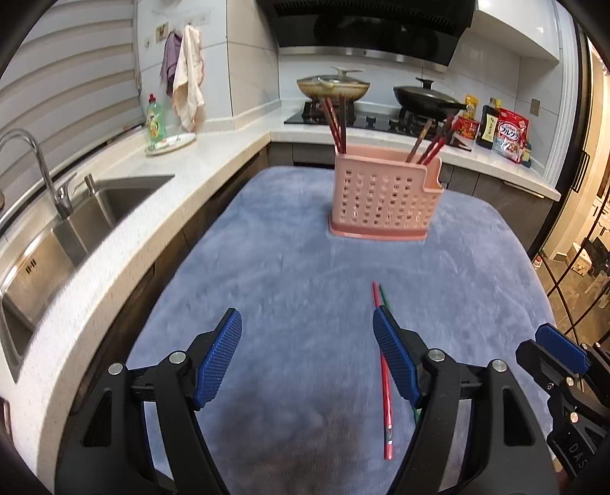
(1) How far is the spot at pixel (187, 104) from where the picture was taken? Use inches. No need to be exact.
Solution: The spot at pixel (187, 104) sits about 26 inches away.
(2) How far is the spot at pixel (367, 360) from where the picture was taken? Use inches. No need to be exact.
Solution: The spot at pixel (367, 360) sits about 9 inches away.
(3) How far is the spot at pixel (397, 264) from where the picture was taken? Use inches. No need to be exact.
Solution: The spot at pixel (397, 264) sits about 14 inches away.
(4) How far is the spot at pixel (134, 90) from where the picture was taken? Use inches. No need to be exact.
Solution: The spot at pixel (134, 90) sits about 25 inches away.
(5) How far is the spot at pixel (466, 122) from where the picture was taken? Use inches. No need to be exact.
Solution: The spot at pixel (466, 122) sits about 34 inches away.
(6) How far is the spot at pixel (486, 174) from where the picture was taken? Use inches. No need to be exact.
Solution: The spot at pixel (486, 174) sits about 26 inches away.
